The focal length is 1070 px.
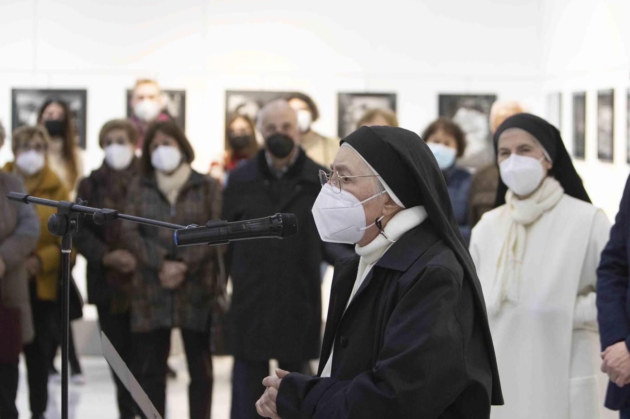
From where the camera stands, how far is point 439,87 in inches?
428

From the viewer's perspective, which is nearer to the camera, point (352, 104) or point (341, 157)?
point (341, 157)

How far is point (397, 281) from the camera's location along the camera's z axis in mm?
2870

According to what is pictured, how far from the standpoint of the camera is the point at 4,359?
702 cm

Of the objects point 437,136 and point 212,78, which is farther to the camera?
point 212,78

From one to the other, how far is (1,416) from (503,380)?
403cm

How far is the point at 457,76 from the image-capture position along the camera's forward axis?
10885 mm

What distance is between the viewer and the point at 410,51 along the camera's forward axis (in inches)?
427

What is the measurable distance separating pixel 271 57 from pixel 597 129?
3306mm

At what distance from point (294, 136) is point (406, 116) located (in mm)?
4387

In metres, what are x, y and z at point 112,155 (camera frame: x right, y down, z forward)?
(-1.46, -0.39, 7.72)

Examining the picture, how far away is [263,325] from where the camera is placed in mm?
6417

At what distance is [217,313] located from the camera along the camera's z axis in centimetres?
681

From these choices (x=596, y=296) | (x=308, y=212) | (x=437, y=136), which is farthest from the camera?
(x=437, y=136)

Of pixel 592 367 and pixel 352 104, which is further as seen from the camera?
pixel 352 104

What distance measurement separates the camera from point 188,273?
271 inches

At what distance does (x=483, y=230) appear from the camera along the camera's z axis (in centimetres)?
480

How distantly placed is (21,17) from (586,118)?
5.53 m

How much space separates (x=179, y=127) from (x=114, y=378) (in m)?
2.43

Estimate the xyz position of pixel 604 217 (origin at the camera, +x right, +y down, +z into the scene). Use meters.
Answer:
(1.24, 0.04, 4.57)

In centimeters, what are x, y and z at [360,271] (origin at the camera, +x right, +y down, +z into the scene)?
(13, 18, 309)

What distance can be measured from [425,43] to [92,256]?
4894mm

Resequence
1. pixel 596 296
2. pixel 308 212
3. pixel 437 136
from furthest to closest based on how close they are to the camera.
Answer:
pixel 437 136 → pixel 308 212 → pixel 596 296
